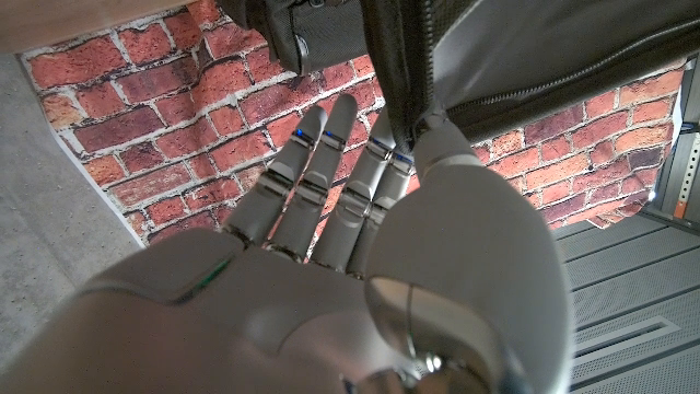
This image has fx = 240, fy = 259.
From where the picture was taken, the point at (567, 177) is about 30 in away.
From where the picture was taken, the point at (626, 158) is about 30 in away.
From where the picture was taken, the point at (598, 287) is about 55 in away.
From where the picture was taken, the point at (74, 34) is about 19 in away.
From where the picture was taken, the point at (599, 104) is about 28 in away.
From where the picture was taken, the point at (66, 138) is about 22 in away.
